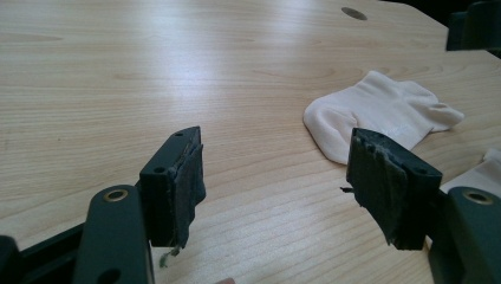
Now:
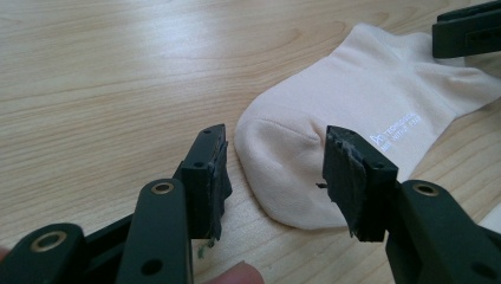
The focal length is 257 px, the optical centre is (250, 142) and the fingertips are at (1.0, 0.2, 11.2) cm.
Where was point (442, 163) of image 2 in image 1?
[425, 153]
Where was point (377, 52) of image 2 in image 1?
[384, 88]
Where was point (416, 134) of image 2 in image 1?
[409, 135]
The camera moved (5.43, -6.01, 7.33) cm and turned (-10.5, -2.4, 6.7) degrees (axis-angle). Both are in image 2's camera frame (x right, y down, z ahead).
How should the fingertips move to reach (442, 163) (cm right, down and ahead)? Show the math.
Same point in image 1: (425, 153)
Lens distortion: small
Without the rotation = (425, 153) rotated by (10.5, 2.4, -6.7) degrees = (442, 83)
Parallax in y = 83 - 163 = -80 px
Pixels from centre = 83 - 142 = -59 px
Depth = (focal length * move down - pixels from centre * move ahead) / parallax = (257 * (-6.01) - (-59) * 7.33) / (-80) = (-1544.57 - (-432.47)) / (-80) = -1112.1 / (-80) = 13.9 cm
Right of the camera = (x - centre x) * depth / focal length = (442 - 250) * 13.9 / 257 = 10.4 cm
Down from the camera = (y - centre y) * depth / focal length = (163 - 142) * 13.9 / 257 = 1.1 cm
From the fingertips = (right, down, depth) - fingertips = (10.4, 1.1, 13.9) - (1.0, 0.2, 11.2) = (9.4, 0.9, 2.7) cm
If I closed now, would that point be between the fingertips? no
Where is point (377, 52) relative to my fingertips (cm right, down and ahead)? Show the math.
Same point in image 1: (384, 88)
Lens distortion: small
Without the rotation = (384, 88) rotated by (10.5, 2.4, -6.7) degrees = (397, 17)
Parallax in y = 17 - 52 = -35 px
Pixels from centre = 17 - 142 = -125 px
Depth = (focal length * move down - pixels from centre * move ahead) / parallax = (257 * (-6.01) - (-125) * 7.33) / (-35) = (-1544.57 - (-916.25)) / (-35) = -628.32 / (-35) = 18.0 cm
Right of the camera = (x - centre x) * depth / focal length = (377 - 250) * 18.0 / 257 = 8.9 cm
Down from the camera = (y - centre y) * depth / focal length = (52 - 142) * 18.0 / 257 = -6.3 cm
From the fingertips = (right, down, depth) - fingertips = (8.9, -6.3, 18.0) - (1.0, 0.2, 11.2) = (7.9, -6.5, 6.8) cm
If I closed now, would that point be between the fingertips? no
